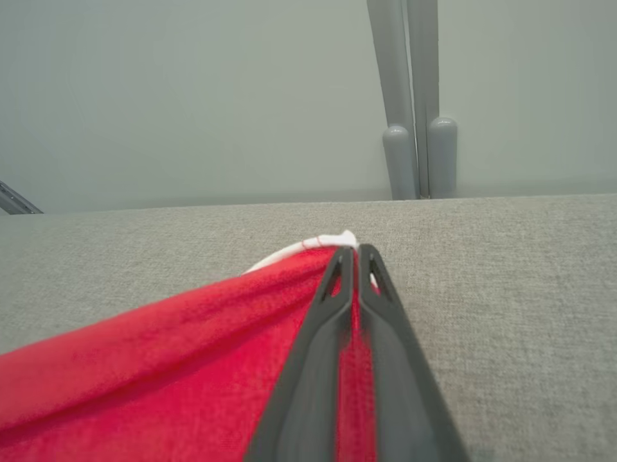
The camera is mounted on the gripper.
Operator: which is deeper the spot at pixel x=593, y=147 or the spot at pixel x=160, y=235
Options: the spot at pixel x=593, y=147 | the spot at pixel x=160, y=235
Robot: the spot at pixel x=593, y=147
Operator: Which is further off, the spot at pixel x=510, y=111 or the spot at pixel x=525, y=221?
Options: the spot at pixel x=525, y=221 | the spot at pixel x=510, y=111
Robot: the spot at pixel x=510, y=111
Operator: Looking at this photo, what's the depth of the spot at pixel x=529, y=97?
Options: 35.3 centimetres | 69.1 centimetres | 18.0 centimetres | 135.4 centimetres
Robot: 35.3 centimetres
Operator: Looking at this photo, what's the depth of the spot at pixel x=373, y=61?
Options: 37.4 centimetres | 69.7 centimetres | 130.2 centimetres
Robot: 37.4 centimetres
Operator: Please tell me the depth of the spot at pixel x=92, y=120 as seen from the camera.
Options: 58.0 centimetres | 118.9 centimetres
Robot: 58.0 centimetres
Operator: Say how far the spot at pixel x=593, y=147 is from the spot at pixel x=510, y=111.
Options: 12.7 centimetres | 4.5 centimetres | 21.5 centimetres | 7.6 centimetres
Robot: 12.7 centimetres
